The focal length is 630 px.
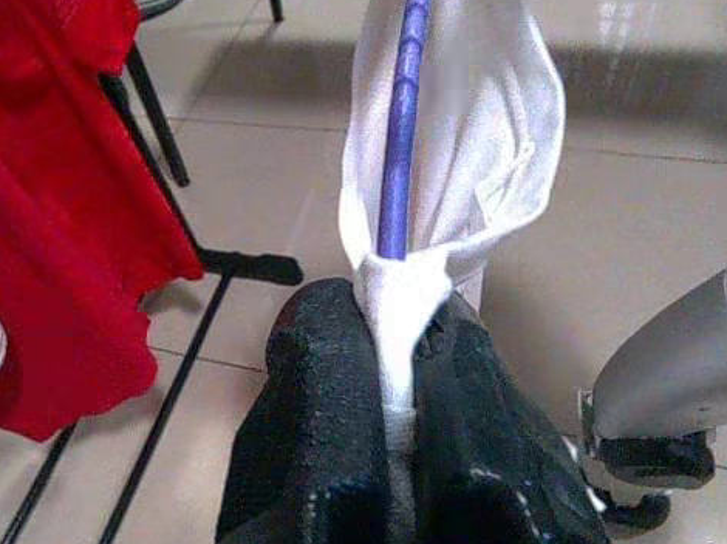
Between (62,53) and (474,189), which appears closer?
(474,189)

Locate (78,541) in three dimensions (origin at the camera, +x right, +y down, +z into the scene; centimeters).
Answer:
(-39.7, 37.6, 84.9)

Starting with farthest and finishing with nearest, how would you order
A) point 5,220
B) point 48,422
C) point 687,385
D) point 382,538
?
point 48,422 > point 5,220 > point 687,385 > point 382,538

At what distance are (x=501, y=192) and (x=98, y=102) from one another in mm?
633

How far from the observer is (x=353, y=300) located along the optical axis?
8.1 cm

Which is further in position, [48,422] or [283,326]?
[48,422]

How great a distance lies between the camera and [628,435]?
524mm

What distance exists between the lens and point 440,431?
6.3cm

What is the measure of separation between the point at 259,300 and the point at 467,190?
94.4cm

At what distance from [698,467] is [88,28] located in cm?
64.8

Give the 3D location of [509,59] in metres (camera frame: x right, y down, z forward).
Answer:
(0.031, -0.045, 0.134)

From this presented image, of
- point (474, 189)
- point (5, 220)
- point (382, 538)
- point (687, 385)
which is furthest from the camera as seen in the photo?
point (5, 220)

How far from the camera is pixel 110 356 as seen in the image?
2.408ft

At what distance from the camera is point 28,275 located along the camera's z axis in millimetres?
616

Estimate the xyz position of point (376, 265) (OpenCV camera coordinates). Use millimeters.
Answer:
(2, -1, 81)

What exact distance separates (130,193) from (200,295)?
35.1cm

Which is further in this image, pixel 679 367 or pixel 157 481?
pixel 157 481

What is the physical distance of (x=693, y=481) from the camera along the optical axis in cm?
51.3

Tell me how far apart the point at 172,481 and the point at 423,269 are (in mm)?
904

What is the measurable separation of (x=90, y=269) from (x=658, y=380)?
0.538 m

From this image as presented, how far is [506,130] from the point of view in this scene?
133 millimetres

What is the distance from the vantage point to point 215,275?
1089 millimetres

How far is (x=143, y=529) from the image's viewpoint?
0.851 meters
